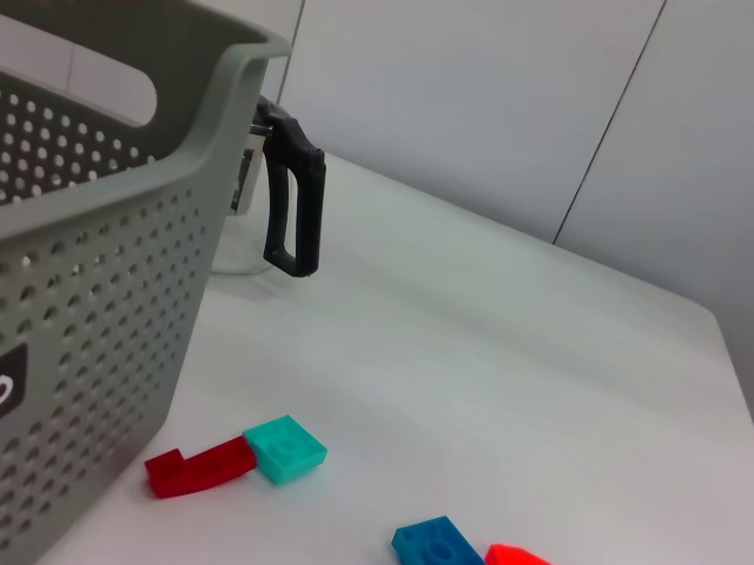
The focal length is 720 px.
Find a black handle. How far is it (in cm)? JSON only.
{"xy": [289, 152], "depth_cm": 48.1}
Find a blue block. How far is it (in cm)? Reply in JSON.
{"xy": [432, 542], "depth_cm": 33.4}
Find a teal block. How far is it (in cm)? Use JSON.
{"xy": [286, 450], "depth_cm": 35.7}
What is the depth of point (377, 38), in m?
0.845
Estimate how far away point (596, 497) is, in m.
0.426
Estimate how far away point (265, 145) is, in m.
0.490
